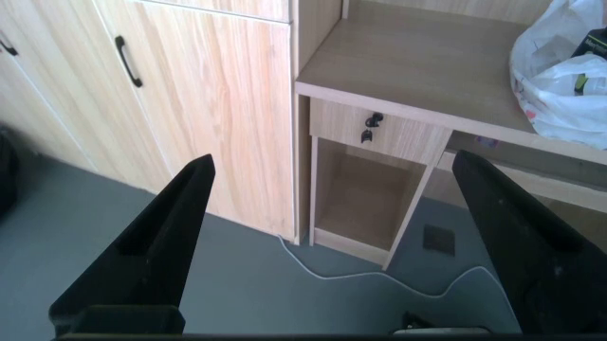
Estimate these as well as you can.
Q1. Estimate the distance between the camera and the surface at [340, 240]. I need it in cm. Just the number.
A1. 100.1

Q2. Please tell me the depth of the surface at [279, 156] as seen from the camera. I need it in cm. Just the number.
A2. 75.7

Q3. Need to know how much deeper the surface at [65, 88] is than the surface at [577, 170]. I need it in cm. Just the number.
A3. 27.8

